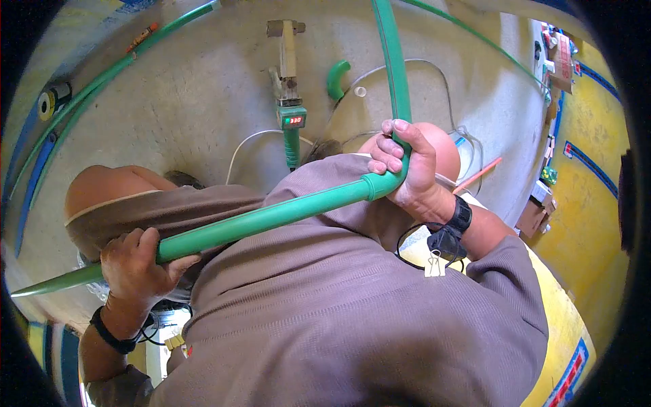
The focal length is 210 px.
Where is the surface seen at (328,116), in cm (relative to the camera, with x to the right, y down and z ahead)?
(3.2, -23.1, 53.2)

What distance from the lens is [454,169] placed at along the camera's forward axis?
0.282 meters

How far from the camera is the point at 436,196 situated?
0.244 metres

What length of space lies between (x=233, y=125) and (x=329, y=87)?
0.861 ft

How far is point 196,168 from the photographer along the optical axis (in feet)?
1.584

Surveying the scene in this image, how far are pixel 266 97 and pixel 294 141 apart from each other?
0.143m

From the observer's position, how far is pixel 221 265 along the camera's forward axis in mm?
249

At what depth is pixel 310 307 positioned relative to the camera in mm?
175

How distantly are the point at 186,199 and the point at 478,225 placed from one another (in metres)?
0.439

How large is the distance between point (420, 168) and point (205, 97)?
469 millimetres

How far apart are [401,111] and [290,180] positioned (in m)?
0.218

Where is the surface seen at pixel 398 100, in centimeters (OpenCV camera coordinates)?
(10.1, -12.4, 22.0)

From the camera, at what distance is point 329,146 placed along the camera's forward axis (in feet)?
1.829

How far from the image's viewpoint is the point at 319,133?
1.825ft

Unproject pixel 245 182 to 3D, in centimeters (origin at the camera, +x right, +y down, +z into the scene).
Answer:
(-19.9, -5.5, 56.7)

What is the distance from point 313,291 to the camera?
0.192m

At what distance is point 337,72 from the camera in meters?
0.452
